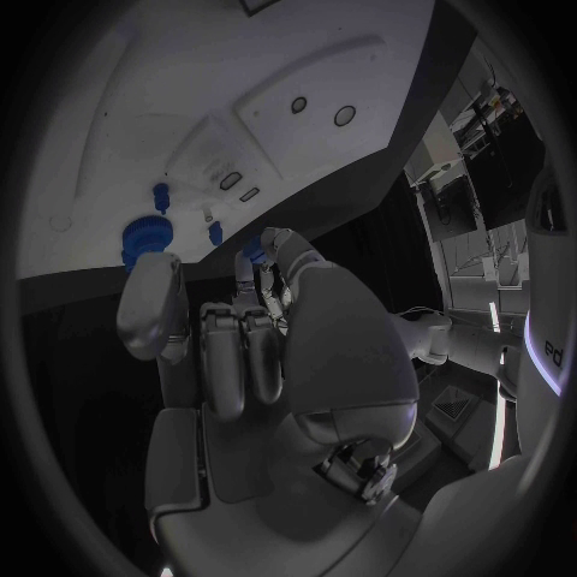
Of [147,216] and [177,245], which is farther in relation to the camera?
[177,245]

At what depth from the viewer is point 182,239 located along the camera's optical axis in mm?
206

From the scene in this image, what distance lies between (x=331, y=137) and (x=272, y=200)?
115mm

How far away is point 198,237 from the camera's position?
22.7cm

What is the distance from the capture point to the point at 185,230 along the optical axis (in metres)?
0.190

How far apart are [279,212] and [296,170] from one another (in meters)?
0.110

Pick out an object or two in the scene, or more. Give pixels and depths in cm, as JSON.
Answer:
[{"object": "blue gear", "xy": [147, 236], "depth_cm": 13.2}]

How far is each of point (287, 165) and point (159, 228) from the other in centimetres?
15.1

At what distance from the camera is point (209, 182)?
129mm

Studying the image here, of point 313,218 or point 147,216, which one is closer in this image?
point 147,216

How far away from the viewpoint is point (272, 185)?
0.191 metres

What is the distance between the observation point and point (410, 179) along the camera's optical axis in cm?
110.9

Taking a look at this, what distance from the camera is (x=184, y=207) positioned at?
0.151m

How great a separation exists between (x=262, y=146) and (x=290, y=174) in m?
0.065

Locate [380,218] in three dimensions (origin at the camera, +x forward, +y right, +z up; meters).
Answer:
(1.190, 0.817, 0.477)

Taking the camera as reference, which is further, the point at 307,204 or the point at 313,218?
the point at 313,218

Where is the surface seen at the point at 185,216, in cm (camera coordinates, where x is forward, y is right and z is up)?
(16.6, -12.0, 6.9)

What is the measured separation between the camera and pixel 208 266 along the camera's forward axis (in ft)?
1.245
